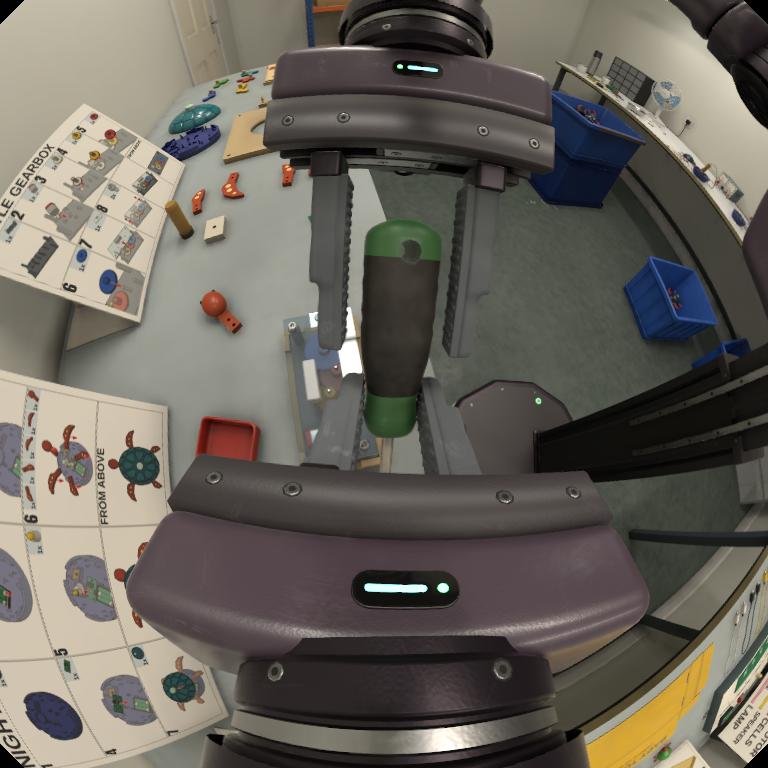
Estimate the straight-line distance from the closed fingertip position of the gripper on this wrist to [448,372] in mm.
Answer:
1089

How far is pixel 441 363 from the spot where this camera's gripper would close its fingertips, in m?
1.096

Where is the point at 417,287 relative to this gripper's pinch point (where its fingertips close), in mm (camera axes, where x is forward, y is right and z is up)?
(-43, 10, 42)

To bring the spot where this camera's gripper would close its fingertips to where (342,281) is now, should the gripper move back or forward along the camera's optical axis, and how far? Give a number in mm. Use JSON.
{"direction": "back", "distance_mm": 41}

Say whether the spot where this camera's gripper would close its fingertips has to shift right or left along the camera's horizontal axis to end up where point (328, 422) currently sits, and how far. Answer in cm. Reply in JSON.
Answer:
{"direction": "left", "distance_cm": 2.4}

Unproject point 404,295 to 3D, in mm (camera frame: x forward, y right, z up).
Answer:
(121, 8, 35)

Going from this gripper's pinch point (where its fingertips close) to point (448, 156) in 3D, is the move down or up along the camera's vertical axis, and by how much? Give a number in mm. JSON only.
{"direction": "up", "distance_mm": 93}

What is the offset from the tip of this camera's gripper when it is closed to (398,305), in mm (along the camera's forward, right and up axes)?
(-41, 2, 35)

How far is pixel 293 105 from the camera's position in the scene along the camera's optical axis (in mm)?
81

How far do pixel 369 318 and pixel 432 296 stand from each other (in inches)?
1.08

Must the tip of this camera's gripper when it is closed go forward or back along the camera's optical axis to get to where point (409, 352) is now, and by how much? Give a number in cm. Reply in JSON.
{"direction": "back", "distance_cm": 3.2}

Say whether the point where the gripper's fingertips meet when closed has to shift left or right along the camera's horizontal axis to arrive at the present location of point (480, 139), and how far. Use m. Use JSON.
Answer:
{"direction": "right", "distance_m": 0.031}

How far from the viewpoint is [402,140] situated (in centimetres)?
8.9

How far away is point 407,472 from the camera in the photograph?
1.075ft

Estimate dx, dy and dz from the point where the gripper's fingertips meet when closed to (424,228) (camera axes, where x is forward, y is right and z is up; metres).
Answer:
(-0.050, 0.012, 0.065)

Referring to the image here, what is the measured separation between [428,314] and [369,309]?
2.4 centimetres

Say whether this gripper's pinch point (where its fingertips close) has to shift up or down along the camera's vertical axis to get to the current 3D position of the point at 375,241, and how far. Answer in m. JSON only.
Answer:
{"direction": "up", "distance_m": 0.059}

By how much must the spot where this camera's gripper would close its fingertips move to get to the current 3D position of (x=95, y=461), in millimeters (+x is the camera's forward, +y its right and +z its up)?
(61, -302, -76)

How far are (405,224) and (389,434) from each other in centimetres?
9.4

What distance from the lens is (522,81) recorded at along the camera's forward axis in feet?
0.241
